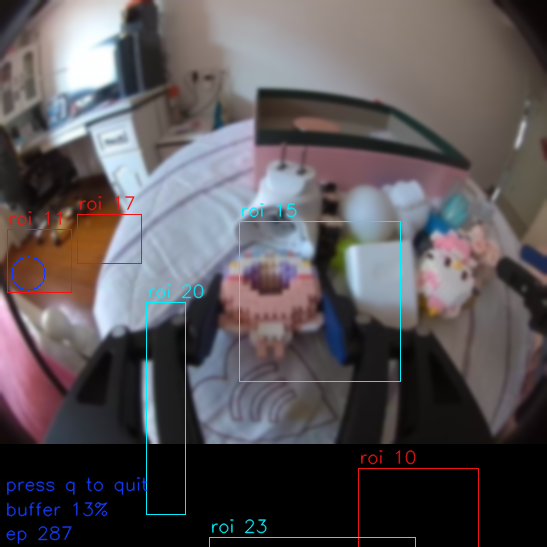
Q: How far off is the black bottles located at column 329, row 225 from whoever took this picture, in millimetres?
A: 129
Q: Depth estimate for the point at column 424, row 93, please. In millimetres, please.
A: 1046
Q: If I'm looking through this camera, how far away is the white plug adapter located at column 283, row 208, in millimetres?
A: 122
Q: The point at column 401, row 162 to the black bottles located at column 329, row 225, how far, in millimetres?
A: 121
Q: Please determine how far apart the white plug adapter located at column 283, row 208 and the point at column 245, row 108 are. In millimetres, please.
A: 1334
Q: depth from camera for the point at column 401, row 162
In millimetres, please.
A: 172
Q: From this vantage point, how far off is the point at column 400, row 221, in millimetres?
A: 127
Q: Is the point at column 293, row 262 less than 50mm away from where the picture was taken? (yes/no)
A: no
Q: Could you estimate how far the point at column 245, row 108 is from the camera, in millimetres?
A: 1216
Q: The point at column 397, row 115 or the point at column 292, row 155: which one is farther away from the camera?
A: point at column 397, row 115
